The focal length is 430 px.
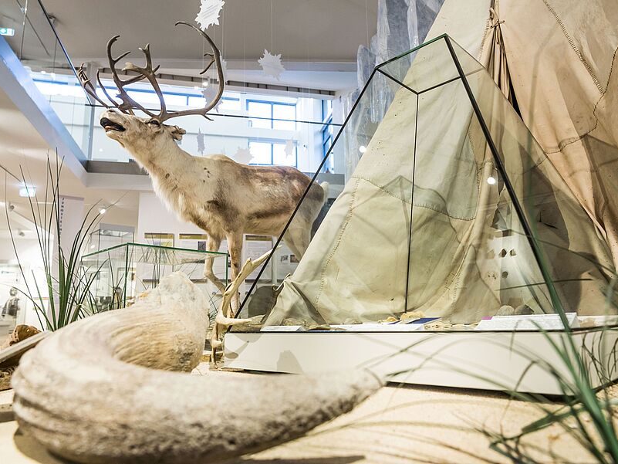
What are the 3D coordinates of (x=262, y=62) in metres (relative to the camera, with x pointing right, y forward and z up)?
(-0.47, 4.44, 1.74)

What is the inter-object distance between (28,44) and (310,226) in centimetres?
415

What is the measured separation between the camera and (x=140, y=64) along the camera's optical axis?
6751mm

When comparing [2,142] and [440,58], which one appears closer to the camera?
[440,58]

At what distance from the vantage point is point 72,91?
556 centimetres

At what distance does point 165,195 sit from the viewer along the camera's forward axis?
2957 mm

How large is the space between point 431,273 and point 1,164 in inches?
220

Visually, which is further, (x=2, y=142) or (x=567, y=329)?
(x=2, y=142)

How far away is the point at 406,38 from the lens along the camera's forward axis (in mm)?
4706

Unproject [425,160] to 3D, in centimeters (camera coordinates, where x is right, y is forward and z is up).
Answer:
(50, 182, 31)

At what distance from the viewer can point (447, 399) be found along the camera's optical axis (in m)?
1.11

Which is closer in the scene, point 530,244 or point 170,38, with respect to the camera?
point 530,244

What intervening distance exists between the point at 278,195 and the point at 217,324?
1.41 meters

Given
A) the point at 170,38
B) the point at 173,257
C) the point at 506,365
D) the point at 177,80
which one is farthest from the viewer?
the point at 177,80

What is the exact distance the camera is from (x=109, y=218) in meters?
8.11

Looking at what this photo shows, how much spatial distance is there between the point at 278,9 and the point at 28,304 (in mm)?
7817

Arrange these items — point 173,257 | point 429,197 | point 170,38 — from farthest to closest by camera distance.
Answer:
point 170,38, point 173,257, point 429,197

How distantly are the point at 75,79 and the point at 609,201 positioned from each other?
19.9 ft

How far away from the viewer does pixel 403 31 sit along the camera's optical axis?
475 cm

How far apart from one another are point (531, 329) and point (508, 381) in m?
0.14

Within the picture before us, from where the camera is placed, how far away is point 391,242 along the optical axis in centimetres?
197

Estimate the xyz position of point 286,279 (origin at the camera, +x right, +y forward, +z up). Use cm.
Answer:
(-10, 194, -22)

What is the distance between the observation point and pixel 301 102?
26.0ft
